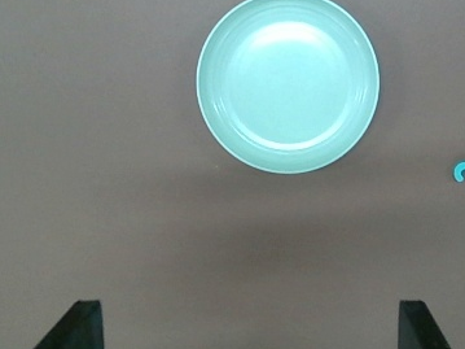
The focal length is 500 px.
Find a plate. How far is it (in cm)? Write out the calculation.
Pixel: (286, 70)
Edge pixels: (197, 82), (378, 82)
Size in pixels = 378 − 197 = 181 px
Physical size ≈ 19.6 cm
Depth = focal length × physical size / size in pixels = 500 × 19.6 / 181 = 54.1 cm
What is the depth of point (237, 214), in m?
0.587
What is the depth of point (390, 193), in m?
0.579
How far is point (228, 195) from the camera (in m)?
0.584
